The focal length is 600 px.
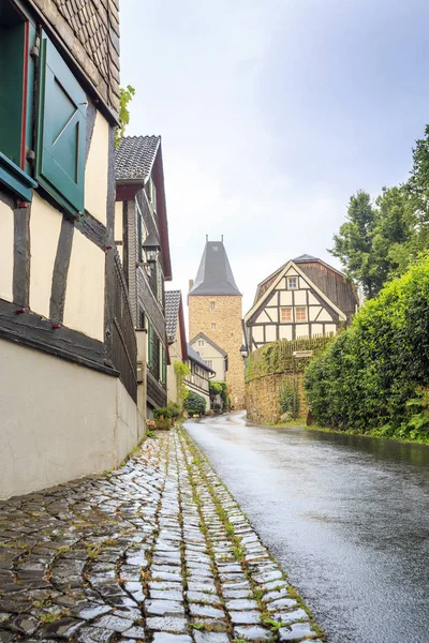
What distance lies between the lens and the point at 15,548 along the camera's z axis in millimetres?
3203

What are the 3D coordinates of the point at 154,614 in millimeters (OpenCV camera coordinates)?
(-251, 1236, 2529)

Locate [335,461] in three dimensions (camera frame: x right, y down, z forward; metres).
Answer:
(1.77, 2.05, 8.80)

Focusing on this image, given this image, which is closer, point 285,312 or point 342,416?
point 342,416

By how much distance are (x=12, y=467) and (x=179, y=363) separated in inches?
1109

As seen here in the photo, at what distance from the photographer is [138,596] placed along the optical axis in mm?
2715

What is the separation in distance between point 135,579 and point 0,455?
1.83 m

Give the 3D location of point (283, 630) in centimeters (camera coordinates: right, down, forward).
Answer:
(28, 126, 244)

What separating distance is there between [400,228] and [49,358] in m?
34.0

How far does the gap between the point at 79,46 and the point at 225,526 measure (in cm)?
525

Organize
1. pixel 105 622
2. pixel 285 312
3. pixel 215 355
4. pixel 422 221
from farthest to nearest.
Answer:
pixel 215 355, pixel 285 312, pixel 422 221, pixel 105 622

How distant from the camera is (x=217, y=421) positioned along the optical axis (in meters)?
35.3

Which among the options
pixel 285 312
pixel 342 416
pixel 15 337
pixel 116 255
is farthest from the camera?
pixel 285 312

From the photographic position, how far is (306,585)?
3.03 metres

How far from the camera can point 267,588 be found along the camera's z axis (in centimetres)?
298

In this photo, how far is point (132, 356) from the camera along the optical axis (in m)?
10.8

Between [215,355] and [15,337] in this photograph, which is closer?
[15,337]

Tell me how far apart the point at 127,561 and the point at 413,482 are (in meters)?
4.10

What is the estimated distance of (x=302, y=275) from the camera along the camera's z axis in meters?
37.9

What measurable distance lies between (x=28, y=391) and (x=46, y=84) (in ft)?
9.13

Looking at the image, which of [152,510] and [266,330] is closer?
[152,510]

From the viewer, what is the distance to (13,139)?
5.02 m

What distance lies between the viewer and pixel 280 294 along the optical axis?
125 ft
